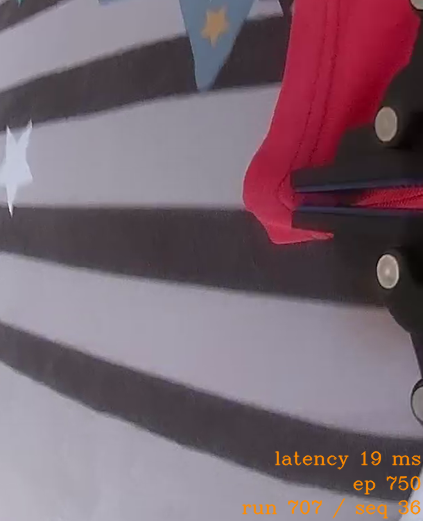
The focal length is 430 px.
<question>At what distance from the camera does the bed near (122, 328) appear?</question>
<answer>about 26.5 cm</answer>
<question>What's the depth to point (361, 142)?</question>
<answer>about 8.5 cm</answer>
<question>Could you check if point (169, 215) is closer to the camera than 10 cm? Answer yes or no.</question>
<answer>no</answer>
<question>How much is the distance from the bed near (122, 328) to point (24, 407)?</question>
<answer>about 16.1 cm</answer>
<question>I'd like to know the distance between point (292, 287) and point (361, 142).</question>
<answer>about 12.2 cm</answer>
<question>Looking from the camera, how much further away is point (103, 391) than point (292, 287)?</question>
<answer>about 7.9 cm</answer>
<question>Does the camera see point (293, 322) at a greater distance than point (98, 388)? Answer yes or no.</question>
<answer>no</answer>
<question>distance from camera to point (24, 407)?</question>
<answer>about 33.9 cm</answer>
